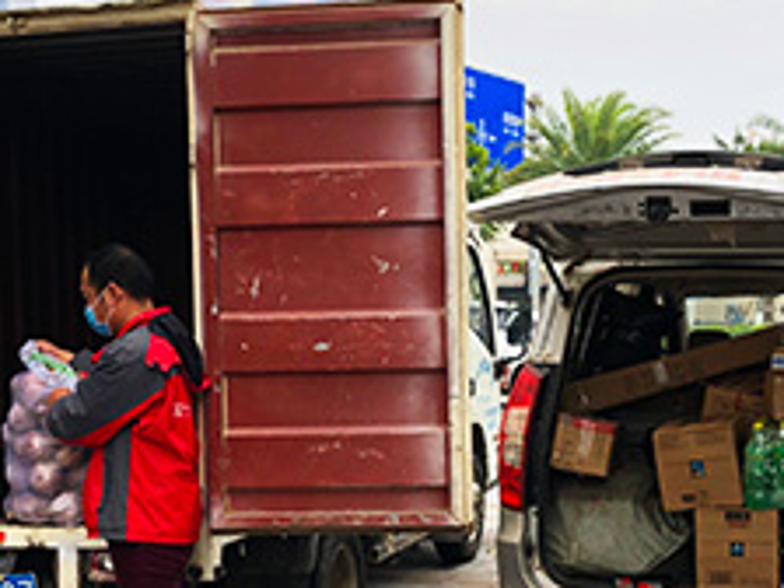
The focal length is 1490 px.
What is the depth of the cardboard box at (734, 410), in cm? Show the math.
Endpoints: (741, 373), (741, 442)
Real size ≈ 27.1 cm
Size in pixels = 442 - 373 = 69 px
Distance from the camera = focal length * real size / size in pixels = 1490 * 27.1 / 69 = 585.2 cm
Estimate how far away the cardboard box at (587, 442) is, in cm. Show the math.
Endpoints: (552, 441), (613, 451)
Real size ≈ 23.3 cm
Size in pixels = sqrt((613 - 552)^2 + (451 - 441)^2) = 62 px
Distance from the camera = focal length * real size / size in pixels = 1490 * 23.3 / 62 = 560.0 cm
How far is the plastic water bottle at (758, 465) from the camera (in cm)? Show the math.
Endpoints: (758, 420), (758, 510)
Real size ≈ 33.2 cm
Size in pixels = 510 - 420 = 90 px
Distance from the camera = focal length * real size / size in pixels = 1490 * 33.2 / 90 = 549.6 cm
